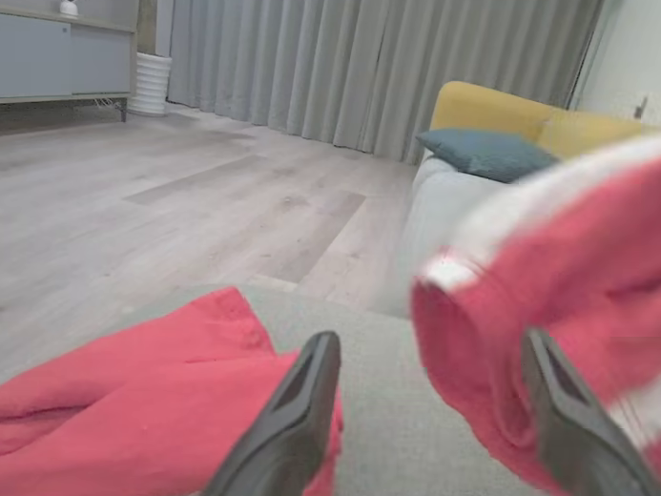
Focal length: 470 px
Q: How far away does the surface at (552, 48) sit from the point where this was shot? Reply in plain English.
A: Its depth is about 3.35 m.
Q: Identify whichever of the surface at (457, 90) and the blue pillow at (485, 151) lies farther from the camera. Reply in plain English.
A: The surface at (457, 90) is the more distant one.
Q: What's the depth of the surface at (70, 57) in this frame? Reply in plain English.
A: Approximately 2.51 m.
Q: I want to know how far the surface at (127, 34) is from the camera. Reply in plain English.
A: The depth is 2.87 m.
